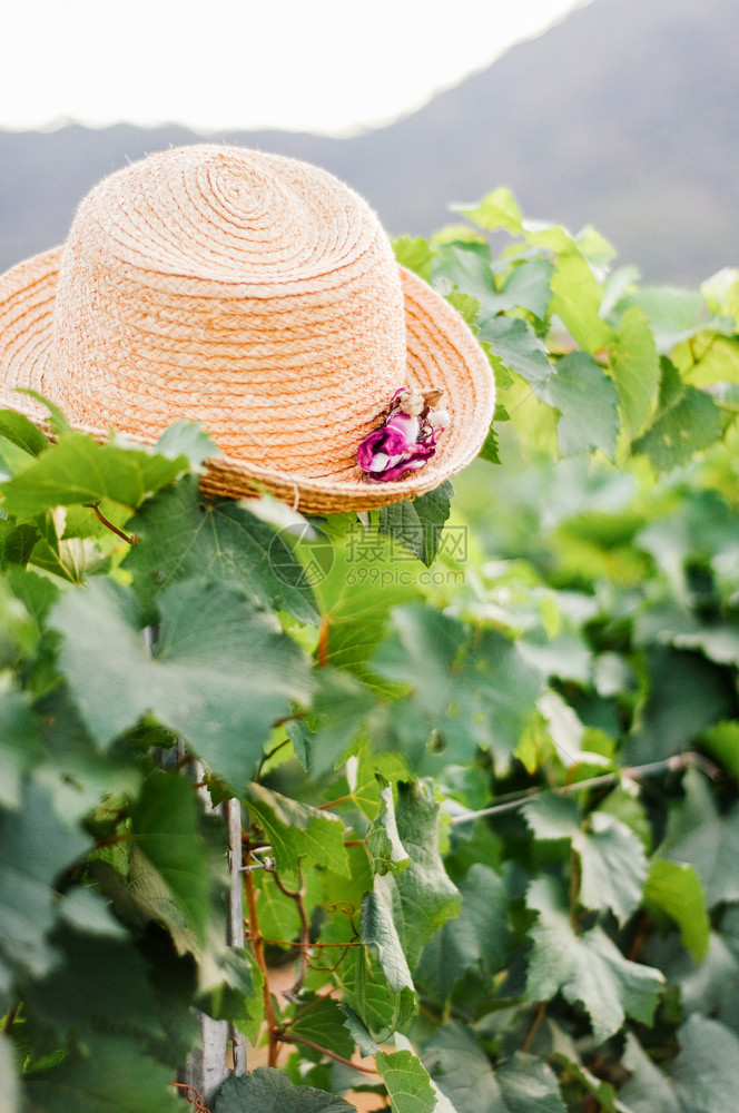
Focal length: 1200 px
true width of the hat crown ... 7.3 inches
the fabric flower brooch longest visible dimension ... 2.4 inches
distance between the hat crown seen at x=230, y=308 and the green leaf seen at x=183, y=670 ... 7.8 inches
